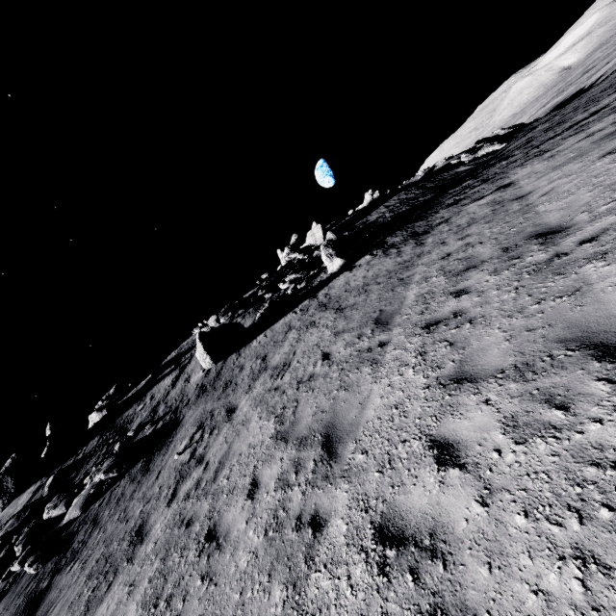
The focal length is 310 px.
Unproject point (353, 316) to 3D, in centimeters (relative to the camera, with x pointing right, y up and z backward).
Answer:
(156, -28, -1048)

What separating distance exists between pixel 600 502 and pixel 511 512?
1.96 feet

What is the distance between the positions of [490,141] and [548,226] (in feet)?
112

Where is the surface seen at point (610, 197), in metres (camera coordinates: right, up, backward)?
(5.23, 1.91, -5.32)

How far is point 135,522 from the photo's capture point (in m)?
8.85

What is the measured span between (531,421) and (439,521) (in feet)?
4.24

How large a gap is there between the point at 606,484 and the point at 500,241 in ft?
21.3

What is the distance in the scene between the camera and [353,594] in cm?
291

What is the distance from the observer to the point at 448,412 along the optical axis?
391 cm

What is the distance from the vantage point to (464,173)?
81.5 feet

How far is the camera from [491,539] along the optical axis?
94.8 inches

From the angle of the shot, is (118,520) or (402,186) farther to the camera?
(402,186)

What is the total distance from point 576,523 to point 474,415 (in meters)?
1.46

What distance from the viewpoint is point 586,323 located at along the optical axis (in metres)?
3.43

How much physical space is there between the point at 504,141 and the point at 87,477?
4095 cm

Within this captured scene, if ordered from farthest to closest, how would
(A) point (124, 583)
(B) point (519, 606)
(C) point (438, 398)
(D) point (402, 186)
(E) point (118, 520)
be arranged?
(D) point (402, 186) > (E) point (118, 520) > (A) point (124, 583) > (C) point (438, 398) > (B) point (519, 606)

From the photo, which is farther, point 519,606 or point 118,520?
point 118,520

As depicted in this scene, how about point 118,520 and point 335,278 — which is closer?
point 118,520

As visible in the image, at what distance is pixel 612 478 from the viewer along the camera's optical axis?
7.04 feet

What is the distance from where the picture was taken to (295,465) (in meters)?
5.61

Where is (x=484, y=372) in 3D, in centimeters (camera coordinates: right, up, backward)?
(228, -83, -398)

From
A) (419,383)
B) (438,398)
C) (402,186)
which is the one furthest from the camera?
(402,186)

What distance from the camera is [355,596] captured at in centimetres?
288
